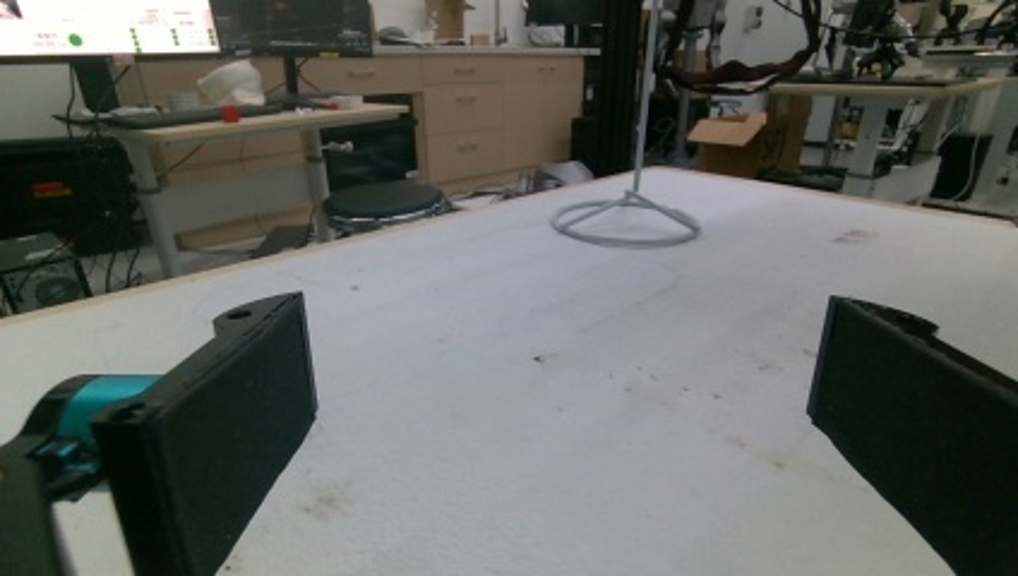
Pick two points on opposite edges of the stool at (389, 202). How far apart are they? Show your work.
True span: about 30.2 cm
Endpoints: (326, 216), (441, 191)
Span in pixels = sqrt((441 - 326)^2 + (216 - 191)^2) = 118 px
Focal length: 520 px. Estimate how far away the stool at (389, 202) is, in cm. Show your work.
Distance from the camera = focal length * true span / span in pixels = 520 * 30.2 / 118 = 133.1 cm
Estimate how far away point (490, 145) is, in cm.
323.2
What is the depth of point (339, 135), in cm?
273.1
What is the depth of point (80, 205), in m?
2.249
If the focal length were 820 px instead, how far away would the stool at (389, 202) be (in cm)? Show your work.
Distance from the camera = focal length * true span / span in pixels = 820 * 30.2 / 118 = 209.9 cm
